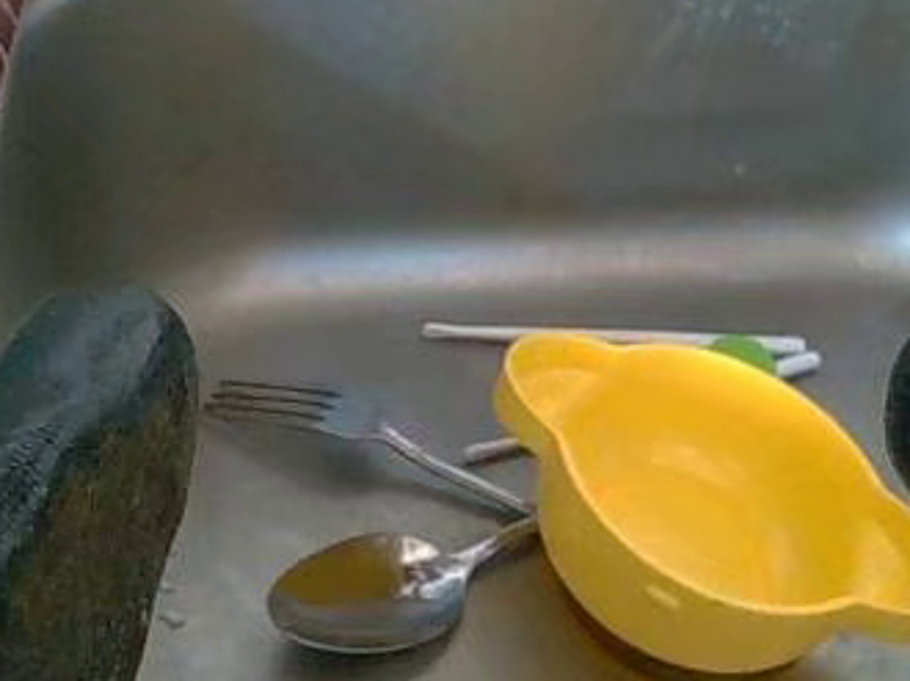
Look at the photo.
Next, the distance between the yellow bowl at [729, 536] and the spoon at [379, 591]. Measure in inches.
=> About 4.3 inches.
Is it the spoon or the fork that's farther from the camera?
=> The fork.
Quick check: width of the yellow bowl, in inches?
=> About 4.7 inches.
